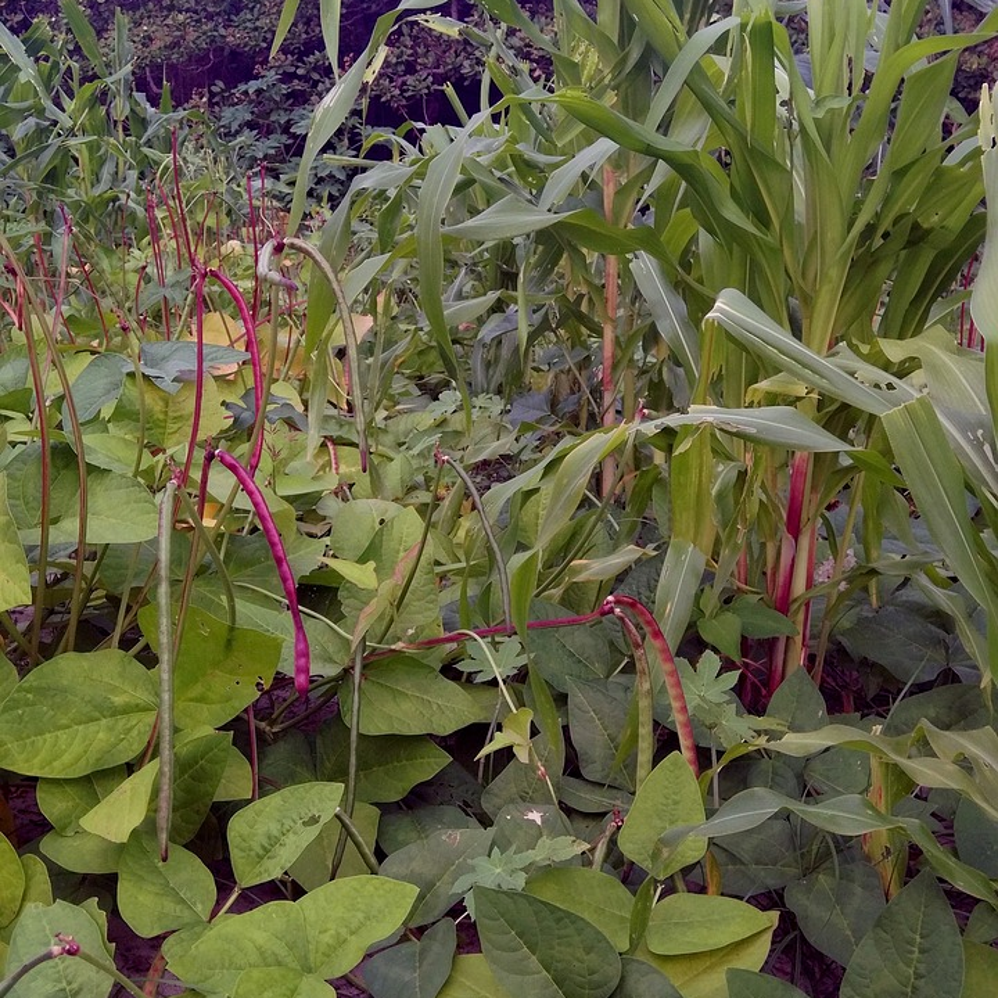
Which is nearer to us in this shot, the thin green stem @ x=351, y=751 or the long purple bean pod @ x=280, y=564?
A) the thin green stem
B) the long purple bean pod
B

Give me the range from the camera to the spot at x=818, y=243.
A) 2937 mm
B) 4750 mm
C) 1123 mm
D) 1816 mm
C

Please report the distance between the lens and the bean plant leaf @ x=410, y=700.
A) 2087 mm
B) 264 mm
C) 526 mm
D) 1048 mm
D

